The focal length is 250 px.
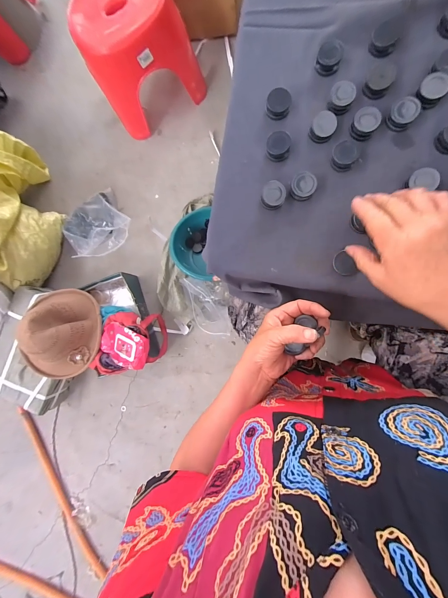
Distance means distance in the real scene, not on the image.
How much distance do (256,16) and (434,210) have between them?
392 mm

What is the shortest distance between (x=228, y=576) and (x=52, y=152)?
139.2 centimetres

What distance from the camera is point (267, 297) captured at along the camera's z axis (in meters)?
0.375

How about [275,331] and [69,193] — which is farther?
[69,193]

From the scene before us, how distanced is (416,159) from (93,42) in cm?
92.1

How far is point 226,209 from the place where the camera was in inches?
14.16

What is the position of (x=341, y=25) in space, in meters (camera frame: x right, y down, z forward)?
(0.161, -0.377, 0.341)

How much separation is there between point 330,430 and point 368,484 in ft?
0.196

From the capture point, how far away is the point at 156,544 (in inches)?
9.34

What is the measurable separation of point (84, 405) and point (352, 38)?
1.161 metres

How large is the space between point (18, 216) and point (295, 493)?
108.5 centimetres

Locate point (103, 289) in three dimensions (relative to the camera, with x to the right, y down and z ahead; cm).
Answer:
(-42.0, -3.4, 86.4)

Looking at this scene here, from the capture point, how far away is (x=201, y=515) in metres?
0.233

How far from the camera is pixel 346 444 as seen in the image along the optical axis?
23.2 centimetres

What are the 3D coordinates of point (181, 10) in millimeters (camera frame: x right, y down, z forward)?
(-142, -967, 831)

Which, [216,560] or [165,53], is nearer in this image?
[216,560]

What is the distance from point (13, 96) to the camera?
1102 millimetres

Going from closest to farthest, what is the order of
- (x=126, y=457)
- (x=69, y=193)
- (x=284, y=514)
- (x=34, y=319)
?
(x=284, y=514) < (x=34, y=319) < (x=126, y=457) < (x=69, y=193)

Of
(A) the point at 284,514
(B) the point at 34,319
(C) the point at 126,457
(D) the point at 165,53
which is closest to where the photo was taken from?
(A) the point at 284,514

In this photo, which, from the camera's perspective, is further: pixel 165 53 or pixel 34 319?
pixel 165 53

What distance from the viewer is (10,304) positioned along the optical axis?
2.672 feet

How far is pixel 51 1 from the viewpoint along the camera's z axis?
1.053 m

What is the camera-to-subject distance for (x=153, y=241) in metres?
0.900
